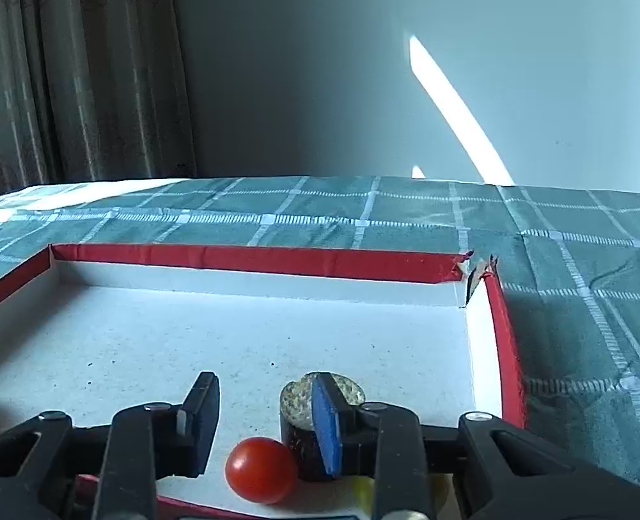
> If you stretched a string from the red tray near column 504, row 330 straight to the red tomato near column 261, row 469, how long would it be?
132 mm
> Which of these two is further from the camera: the red tray near column 504, row 330, the red tomato near column 261, row 469?
The red tray
> Checking: how far is the point at column 349, row 374 from my camera right now?
246 mm
> please estimate depth for the point at column 182, row 54
1243 mm
> From the camera, how far is the point at column 114, row 245?
333 mm
